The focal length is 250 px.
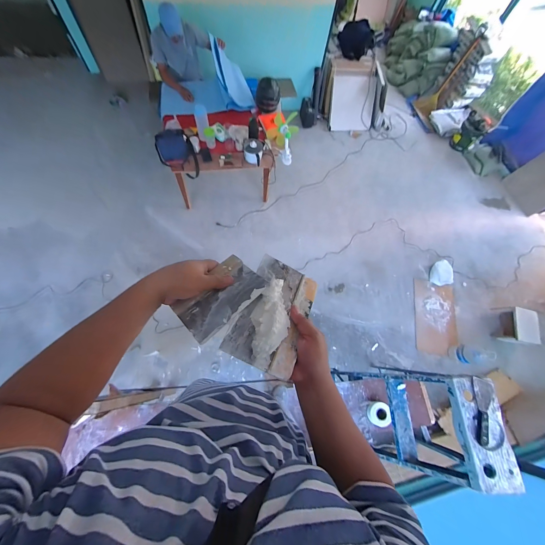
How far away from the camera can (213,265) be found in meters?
0.466

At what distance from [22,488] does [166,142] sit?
84.27 inches

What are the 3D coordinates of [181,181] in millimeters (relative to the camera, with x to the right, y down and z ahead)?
(-835, -835, 2296)

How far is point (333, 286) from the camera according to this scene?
2466 mm

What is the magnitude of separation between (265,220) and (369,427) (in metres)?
2.012

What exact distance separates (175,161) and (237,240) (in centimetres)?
93.0

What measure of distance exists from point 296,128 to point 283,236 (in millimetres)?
1011

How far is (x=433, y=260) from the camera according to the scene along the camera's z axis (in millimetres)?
2484

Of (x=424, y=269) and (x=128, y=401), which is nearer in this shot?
(x=128, y=401)

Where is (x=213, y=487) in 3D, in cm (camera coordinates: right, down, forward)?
(-5.1, 18.7, 21.7)

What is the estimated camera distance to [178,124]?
6.603 feet

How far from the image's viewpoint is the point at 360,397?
129.5 centimetres

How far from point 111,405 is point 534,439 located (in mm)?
2779

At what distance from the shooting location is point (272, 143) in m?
2.129

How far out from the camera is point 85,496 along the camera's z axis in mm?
184

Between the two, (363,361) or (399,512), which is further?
(363,361)

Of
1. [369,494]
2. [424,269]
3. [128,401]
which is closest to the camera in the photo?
[369,494]

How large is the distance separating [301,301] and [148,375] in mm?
2099

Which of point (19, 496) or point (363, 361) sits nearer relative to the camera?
point (19, 496)

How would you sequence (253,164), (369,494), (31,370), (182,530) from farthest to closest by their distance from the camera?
(253,164)
(369,494)
(31,370)
(182,530)

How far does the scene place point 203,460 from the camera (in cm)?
24.3

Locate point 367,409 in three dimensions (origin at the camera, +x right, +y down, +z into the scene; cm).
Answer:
(48.4, 69.5, 127.1)

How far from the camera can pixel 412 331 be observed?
2285 mm
